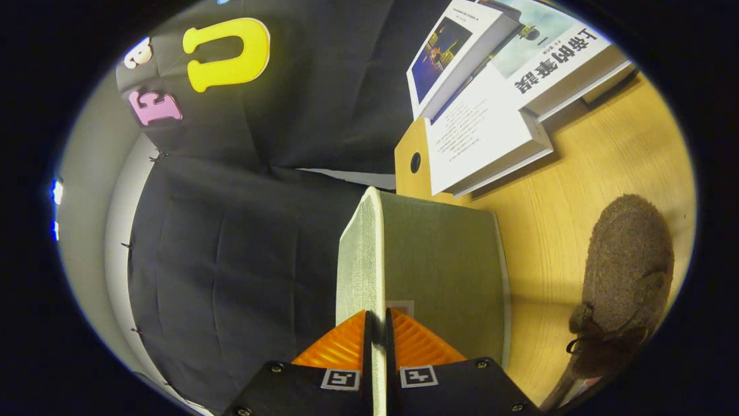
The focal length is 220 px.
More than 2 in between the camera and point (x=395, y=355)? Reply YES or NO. YES
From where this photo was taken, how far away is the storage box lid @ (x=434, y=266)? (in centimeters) roughly 18.7 cm
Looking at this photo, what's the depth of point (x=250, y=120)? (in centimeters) roughly 65.6 cm
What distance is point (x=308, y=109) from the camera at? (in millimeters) roughly 606 mm
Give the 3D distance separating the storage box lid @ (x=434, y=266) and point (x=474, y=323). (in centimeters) roughly 8.5 cm
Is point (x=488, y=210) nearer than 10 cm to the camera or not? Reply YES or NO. NO
